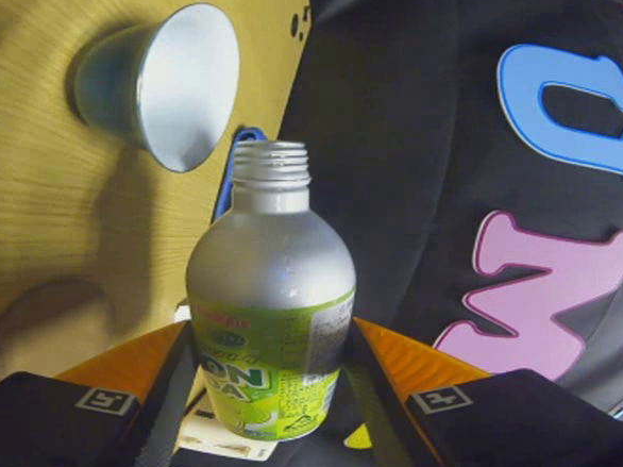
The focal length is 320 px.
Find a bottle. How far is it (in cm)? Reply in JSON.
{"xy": [270, 264], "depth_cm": 10.5}
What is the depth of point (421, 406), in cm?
6.5
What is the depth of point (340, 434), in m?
0.415
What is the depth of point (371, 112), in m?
0.477
